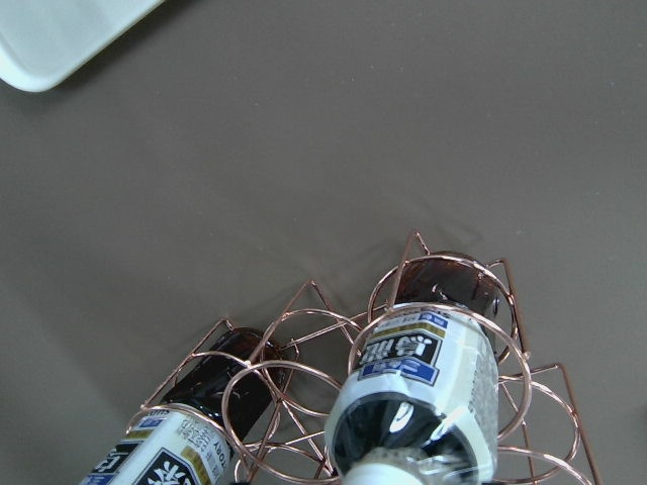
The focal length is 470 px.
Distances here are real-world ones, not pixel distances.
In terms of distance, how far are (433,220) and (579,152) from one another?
0.327ft

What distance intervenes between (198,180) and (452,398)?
242mm

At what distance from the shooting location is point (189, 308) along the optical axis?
0.389 m

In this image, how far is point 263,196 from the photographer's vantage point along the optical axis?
0.338m

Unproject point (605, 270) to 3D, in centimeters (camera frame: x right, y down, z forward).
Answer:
(19.3, 2.0, 32.1)

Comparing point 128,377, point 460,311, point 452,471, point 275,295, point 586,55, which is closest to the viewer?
point 452,471

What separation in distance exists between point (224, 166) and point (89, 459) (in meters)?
0.369

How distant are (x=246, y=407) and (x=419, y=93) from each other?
9.45 inches

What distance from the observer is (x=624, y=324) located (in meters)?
0.335

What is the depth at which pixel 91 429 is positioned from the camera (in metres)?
0.471

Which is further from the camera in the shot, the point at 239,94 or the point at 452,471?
the point at 239,94

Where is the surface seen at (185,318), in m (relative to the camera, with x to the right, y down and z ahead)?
(-0.118, 0.066, 0.394)

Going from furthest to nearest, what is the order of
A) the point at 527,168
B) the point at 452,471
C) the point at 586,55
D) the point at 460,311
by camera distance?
the point at 527,168 → the point at 586,55 → the point at 460,311 → the point at 452,471

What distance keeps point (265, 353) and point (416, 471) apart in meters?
0.243

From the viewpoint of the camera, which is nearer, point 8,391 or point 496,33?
point 496,33

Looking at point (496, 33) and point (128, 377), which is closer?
point (496, 33)

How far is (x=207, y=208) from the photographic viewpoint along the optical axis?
1.144 ft

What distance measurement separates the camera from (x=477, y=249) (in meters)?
0.329

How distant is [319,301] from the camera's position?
36.7cm

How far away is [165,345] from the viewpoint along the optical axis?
1.343 feet

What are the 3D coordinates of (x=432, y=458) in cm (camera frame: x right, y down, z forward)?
(3.6, 7.3, 15.7)

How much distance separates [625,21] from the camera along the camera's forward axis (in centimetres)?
26.1

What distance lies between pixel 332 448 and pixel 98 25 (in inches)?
11.58
